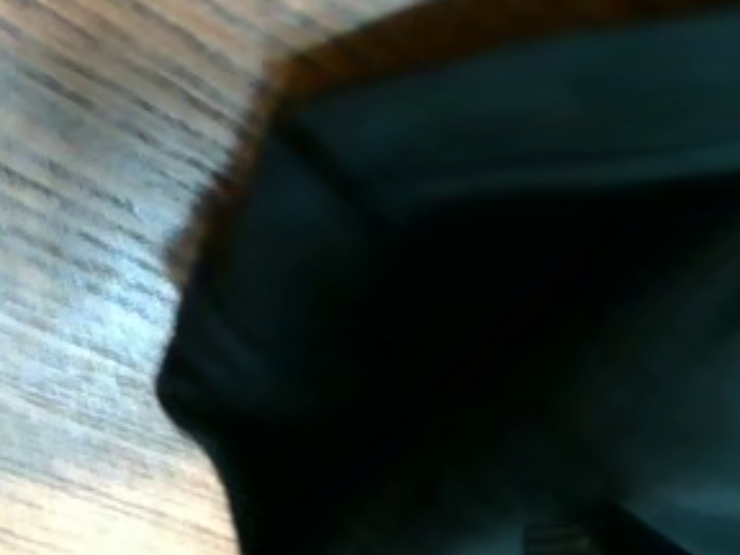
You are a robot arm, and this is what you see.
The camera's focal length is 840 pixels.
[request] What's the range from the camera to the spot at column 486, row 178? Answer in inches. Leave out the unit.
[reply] 4.0
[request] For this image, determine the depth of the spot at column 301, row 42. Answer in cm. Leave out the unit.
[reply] 9.2
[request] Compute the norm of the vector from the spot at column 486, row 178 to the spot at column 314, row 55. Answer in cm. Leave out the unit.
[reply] 2.6
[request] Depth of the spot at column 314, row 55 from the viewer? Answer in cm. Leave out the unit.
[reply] 9.4
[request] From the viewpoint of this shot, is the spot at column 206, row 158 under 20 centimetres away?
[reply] yep
